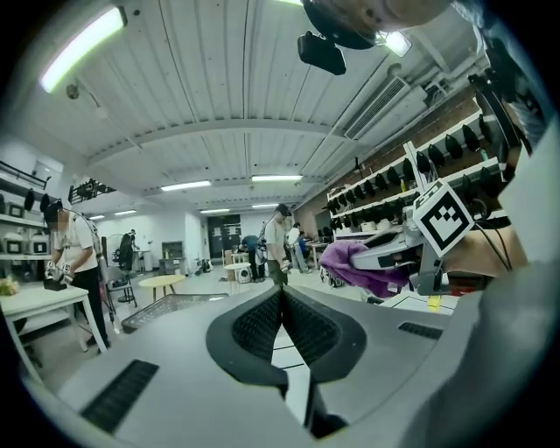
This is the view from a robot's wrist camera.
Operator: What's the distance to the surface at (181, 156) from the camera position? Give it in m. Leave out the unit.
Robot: 2.20
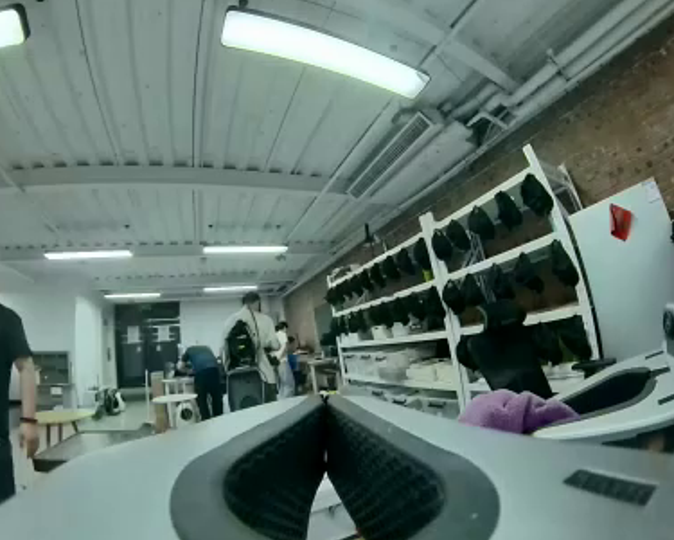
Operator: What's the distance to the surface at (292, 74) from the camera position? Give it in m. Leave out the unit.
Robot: 1.71
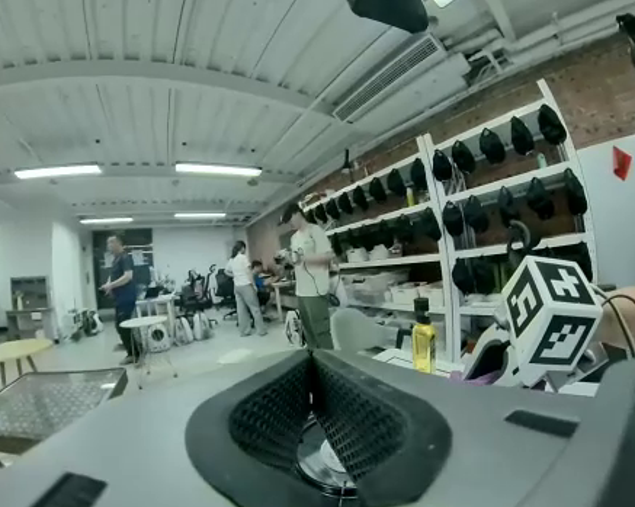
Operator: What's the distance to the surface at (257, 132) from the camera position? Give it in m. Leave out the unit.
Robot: 2.76
